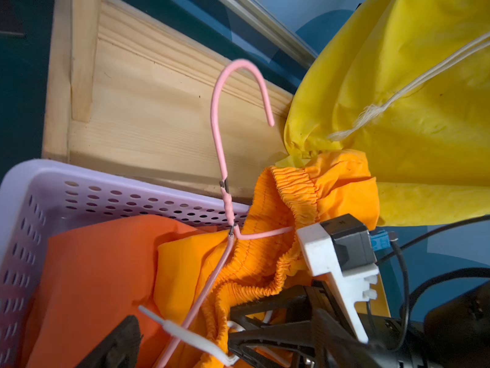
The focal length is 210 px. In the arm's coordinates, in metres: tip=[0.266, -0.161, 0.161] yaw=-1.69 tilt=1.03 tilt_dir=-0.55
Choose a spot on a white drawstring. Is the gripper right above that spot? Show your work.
White drawstring: pixel (372, 110)
Spot straight below the gripper: (153, 308)
Gap right in the picture ~ 0.245 m
Gap up in the picture ~ 0.242 m
Picture right, in the arm's axes = (cos(yaw), sin(yaw)) = (cos(-1.69), sin(-1.69)) = (-0.119, -0.993)
Picture up, in the arm's axes = (-sin(yaw), cos(yaw)) = (0.993, -0.119)
Move = gap right * picture right + gap up * picture up = 0.245 * (-0.119, -0.993) + 0.242 * (0.993, -0.119) = (0.211, -0.272) m
Target = tip + move = (0.266, -0.161) + (0.211, -0.272) = (0.477, -0.433) m
Distance to move = sqrt(0.211**2 + (-0.272)**2) = 0.344 m
Lined up (within 0.02 m)? 0.344 >= 0.02, so no
